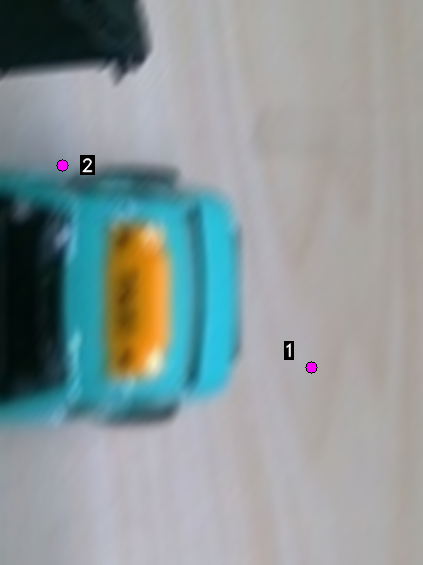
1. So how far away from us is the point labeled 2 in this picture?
around 5.2 inches
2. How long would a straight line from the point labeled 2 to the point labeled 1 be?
around 2.8 inches
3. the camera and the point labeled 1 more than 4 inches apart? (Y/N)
Y
